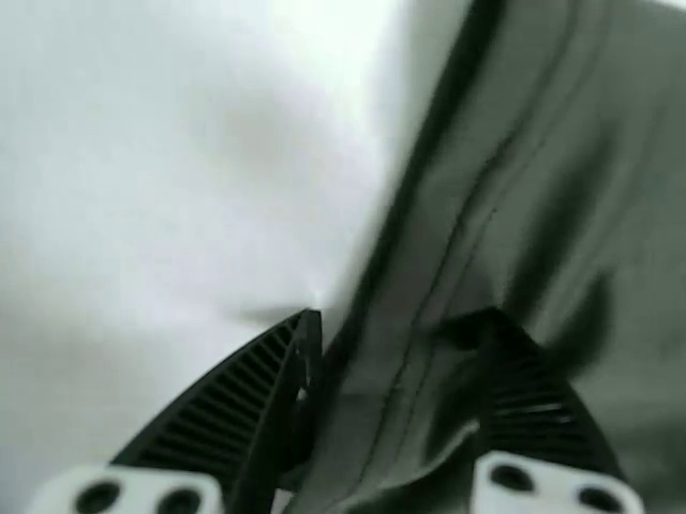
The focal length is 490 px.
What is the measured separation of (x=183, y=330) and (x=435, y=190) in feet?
0.277

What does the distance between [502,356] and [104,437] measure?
13.5 centimetres

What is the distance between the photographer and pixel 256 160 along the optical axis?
12.4cm

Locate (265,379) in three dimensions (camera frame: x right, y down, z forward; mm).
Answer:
(-14, 28, 104)

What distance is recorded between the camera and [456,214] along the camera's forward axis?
121 millimetres

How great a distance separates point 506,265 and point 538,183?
0.022m

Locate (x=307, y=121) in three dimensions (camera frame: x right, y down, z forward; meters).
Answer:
(-0.006, -0.031, 0.119)

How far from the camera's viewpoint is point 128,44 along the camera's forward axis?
0.113 metres

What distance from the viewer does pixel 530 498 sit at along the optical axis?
72 millimetres

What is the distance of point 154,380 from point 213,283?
0.139ft

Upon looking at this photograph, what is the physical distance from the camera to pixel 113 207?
0.428 feet

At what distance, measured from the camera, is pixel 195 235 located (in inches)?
5.26

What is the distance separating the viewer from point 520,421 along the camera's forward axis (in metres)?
0.089

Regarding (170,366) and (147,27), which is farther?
(170,366)

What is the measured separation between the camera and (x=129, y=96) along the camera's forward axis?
4.65 inches

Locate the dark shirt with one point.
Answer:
(515, 161)
